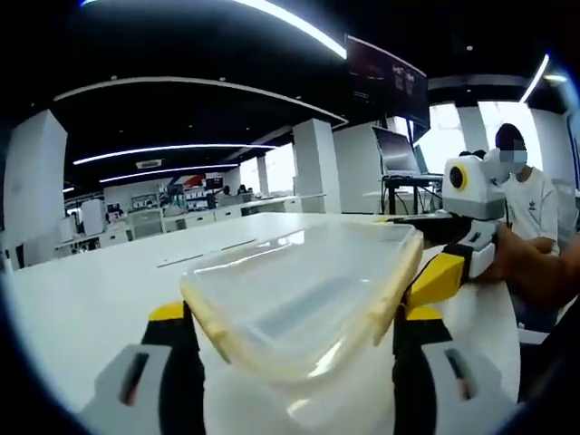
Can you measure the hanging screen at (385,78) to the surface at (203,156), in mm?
5681 millimetres
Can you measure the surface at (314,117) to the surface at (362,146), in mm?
1411 millimetres
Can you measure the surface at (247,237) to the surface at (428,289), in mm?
558 millimetres
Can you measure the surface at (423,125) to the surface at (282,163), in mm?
4863 millimetres
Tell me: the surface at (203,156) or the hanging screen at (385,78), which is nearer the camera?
the hanging screen at (385,78)
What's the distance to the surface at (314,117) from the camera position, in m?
4.285 metres
